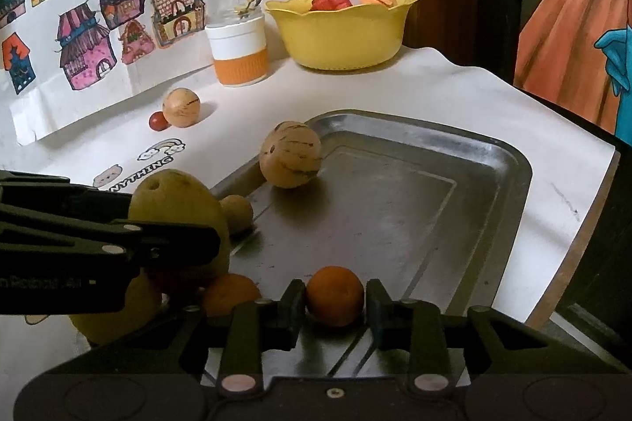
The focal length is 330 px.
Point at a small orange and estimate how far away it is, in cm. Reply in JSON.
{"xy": [332, 292], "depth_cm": 13.5}
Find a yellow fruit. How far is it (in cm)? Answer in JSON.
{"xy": [142, 298], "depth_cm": 14.1}
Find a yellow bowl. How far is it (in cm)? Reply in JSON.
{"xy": [357, 36], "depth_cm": 36.3}
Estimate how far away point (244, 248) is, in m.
0.210
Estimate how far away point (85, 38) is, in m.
0.281
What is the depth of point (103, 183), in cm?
28.2
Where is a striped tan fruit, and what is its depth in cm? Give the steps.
Location: (291, 153)
Opposite edges: (290, 121), (290, 188)
Apparent span = 188 - 121 = 67 px
Actual span: about 4.8 cm
Distance from the camera = focal length * actual span / apparent span = 330 * 4.8 / 67 = 23.6 cm
